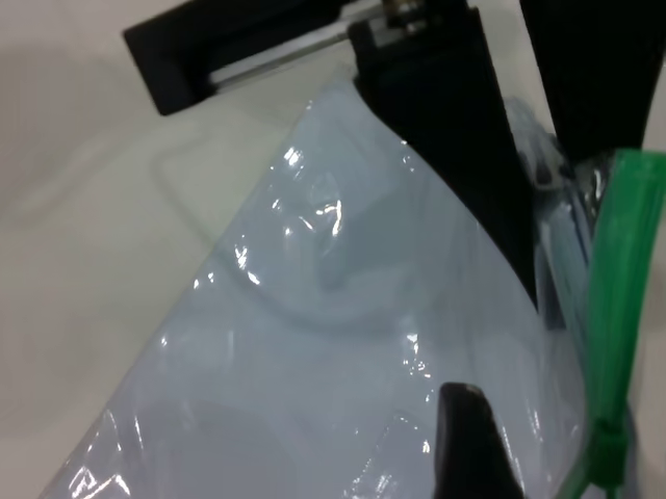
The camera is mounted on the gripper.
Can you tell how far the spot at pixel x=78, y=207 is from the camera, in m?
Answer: 0.302
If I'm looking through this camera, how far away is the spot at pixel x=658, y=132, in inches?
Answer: 9.7
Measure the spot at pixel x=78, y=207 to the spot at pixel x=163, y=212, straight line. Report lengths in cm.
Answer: 4.6
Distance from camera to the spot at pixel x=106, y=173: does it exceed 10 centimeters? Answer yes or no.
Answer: yes
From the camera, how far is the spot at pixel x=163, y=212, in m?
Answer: 0.287
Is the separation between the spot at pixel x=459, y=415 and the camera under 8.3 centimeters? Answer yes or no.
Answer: no
